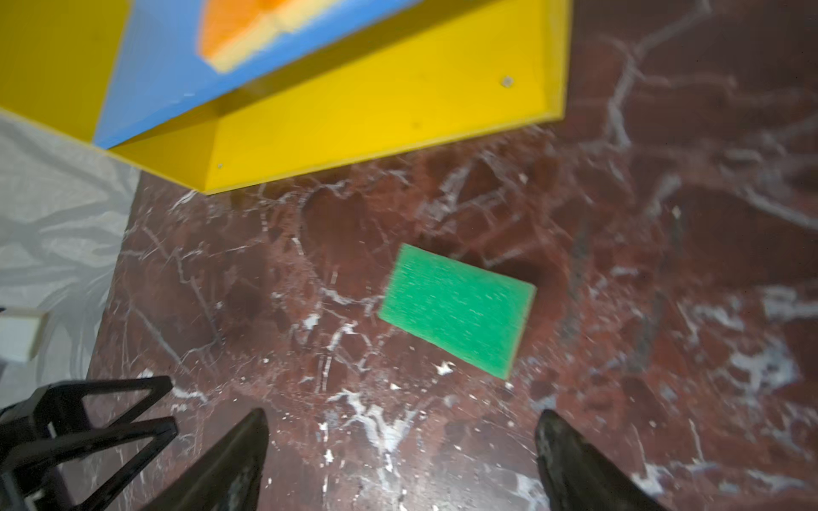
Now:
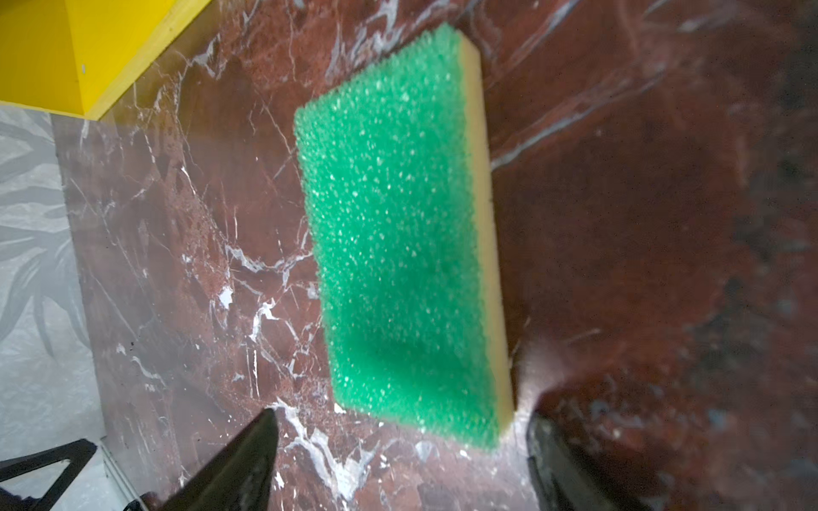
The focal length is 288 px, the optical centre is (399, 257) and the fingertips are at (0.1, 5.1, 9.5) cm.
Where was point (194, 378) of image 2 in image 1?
[252, 387]
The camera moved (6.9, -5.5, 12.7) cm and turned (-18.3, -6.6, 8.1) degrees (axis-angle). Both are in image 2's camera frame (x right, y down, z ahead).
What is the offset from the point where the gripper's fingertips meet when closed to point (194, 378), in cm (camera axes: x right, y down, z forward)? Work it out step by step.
Same point in image 1: (252, 387)
Lens distortion: small
With the camera's turn undone = (252, 387) rotated by (18.3, 6.6, -8.1) degrees = (314, 298)
Shift in x = 314 − 194 = 120 px
Pixels from centre = 314 − 399 = -85 px
Depth = (focal length × move right − pixels from centre × move ahead) / shift = (288 × 6.9 − (-85) × 12.7) / 120 = (1987.2 − (-1079.5)) / 120 = 3066.7 / 120 = 25.6 cm
Right of the camera ≈ -18.2 cm
Down from the camera ≈ 10.1 cm
From the fingertips = (right, down, depth) − fingertips = (-18.2, 10.1, 25.6) − (0.1, 5.1, 9.5) = (-18.3, 5.0, 16.1) cm
Between the fingers? no
